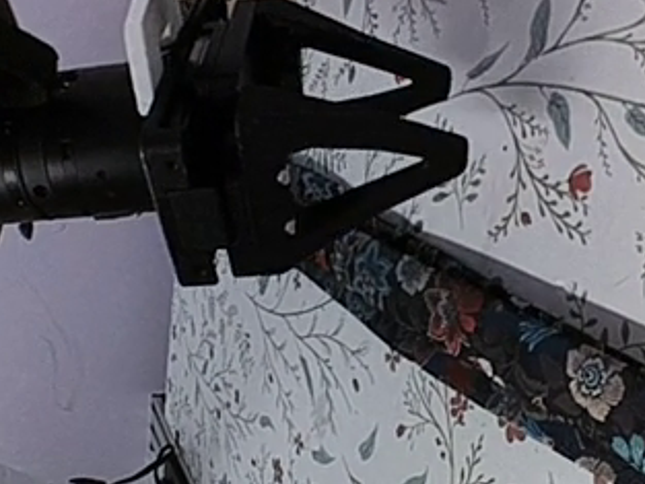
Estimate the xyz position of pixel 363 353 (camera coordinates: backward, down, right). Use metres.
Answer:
(-0.363, 0.058, 0.021)

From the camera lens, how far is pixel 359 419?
14.33 inches

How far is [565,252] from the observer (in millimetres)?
234

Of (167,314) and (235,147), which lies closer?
(235,147)

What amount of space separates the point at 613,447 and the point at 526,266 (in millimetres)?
81

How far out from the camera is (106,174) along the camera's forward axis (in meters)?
0.236

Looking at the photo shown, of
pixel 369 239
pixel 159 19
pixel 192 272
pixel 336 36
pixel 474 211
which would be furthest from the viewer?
pixel 369 239

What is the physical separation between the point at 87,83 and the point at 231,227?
7.5cm

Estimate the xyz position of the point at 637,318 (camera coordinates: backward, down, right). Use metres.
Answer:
(-0.202, 0.023, 0.098)

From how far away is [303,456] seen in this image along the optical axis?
0.427m

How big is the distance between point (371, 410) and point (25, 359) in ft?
1.902

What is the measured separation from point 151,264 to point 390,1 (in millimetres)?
541

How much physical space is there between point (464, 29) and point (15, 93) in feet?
0.620

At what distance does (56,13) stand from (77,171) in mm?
567

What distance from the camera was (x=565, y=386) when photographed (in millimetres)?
209

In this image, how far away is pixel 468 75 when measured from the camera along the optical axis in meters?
0.295

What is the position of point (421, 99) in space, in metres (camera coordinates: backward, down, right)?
(-0.270, -0.056, 0.038)

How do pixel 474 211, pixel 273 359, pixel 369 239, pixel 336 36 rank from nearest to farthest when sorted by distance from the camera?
pixel 336 36 < pixel 474 211 < pixel 369 239 < pixel 273 359

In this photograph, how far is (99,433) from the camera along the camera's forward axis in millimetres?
850

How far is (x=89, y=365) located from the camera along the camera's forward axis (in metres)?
0.822

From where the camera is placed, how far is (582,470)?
0.711ft

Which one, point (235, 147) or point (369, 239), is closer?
point (235, 147)
